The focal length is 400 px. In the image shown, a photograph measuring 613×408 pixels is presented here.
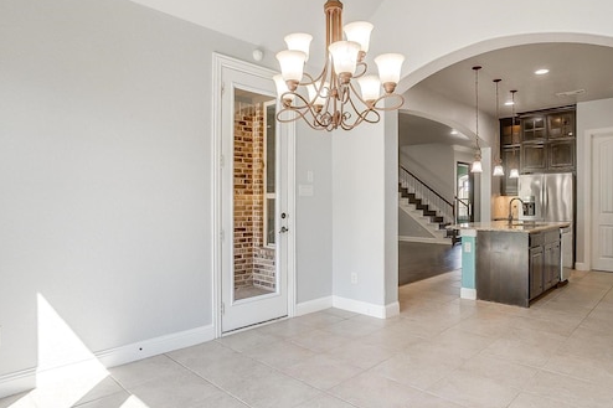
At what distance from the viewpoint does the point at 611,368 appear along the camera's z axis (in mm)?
2888

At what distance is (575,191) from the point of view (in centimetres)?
722

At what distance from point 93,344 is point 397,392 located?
215cm

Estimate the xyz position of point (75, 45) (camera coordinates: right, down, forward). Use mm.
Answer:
(-1602, -1101, 2777)

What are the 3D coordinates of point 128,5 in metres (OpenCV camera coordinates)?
(-1.34, -1.50, 3.01)

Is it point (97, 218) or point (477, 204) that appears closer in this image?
point (97, 218)

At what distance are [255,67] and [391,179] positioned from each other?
1.81 meters

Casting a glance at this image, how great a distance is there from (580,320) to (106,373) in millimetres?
4473

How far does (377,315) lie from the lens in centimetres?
421

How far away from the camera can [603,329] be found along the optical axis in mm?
3802

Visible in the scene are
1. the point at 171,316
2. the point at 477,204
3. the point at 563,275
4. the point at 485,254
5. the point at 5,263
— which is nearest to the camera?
the point at 5,263

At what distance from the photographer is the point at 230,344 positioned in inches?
134

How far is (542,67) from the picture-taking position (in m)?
5.38

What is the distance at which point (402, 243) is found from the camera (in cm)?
1178

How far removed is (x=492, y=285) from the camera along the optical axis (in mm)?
4866

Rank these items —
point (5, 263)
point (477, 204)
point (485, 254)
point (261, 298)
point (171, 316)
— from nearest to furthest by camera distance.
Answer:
point (5, 263) → point (171, 316) → point (261, 298) → point (485, 254) → point (477, 204)

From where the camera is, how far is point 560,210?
7273 millimetres

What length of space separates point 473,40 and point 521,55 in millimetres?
1962

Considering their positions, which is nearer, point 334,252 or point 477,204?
point 334,252

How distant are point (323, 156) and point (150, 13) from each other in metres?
2.19

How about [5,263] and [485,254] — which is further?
[485,254]

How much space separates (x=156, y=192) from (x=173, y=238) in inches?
15.6

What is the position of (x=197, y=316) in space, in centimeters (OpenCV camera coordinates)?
(-94, 98, 344)
